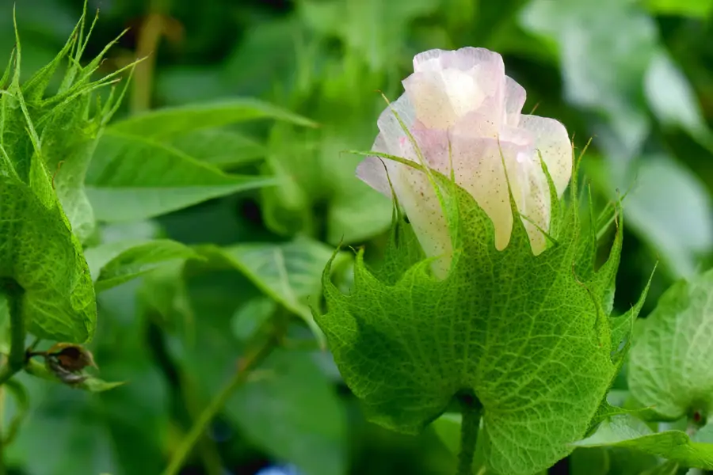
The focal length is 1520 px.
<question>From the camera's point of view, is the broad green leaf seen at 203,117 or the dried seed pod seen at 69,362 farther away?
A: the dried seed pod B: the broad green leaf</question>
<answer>B: the broad green leaf</answer>
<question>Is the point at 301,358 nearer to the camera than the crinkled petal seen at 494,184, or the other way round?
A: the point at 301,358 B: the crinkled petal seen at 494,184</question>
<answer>B: the crinkled petal seen at 494,184</answer>
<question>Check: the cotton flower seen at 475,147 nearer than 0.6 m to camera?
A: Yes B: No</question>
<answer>A: Yes</answer>
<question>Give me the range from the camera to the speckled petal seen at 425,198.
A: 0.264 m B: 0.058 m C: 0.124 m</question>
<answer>A: 0.264 m</answer>
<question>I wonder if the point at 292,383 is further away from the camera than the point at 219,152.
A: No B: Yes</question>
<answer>B: Yes</answer>
